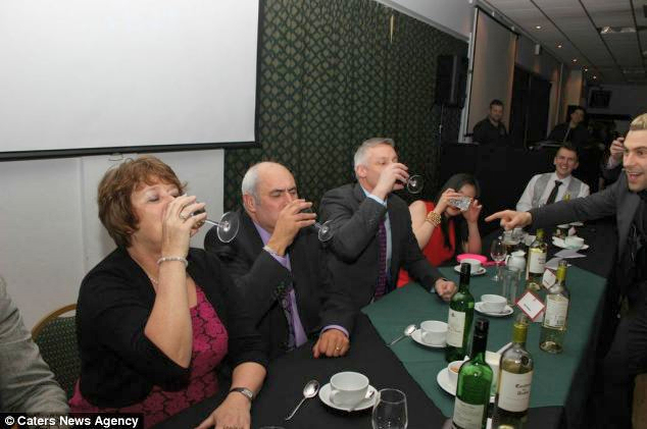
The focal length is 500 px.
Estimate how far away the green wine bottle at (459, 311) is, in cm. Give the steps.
Edges: (466, 262), (455, 361)
True size ≈ 31.5 cm
Size in the image = sqrt((466 - 455)^2 + (361 - 262)^2) = 100 px
Distance from the camera = focal length * true size / size in the image = 500 * 31.5 / 100 = 157.5 cm
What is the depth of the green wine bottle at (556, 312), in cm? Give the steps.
Edges: (562, 259), (550, 352)
True size ≈ 32.9 cm
Size in the image = sqrt((562 - 550)^2 + (352 - 259)^2) = 94 px
Distance from the camera = focal length * true size / size in the image = 500 * 32.9 / 94 = 175.0 cm
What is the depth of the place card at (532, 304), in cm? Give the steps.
Edges: (521, 297), (542, 317)
True size ≈ 11.4 cm
Size in the image = sqrt((542 - 521)^2 + (317 - 297)^2) = 29 px
Distance from the camera = focal length * true size / size in the image = 500 * 11.4 / 29 = 196.6 cm
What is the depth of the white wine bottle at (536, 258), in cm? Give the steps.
Edges: (540, 228), (535, 282)
True size ≈ 26.6 cm
Size in the image = sqrt((540 - 535)^2 + (282 - 228)^2) = 54 px
Distance from the camera = focal length * true size / size in the image = 500 * 26.6 / 54 = 246.3 cm
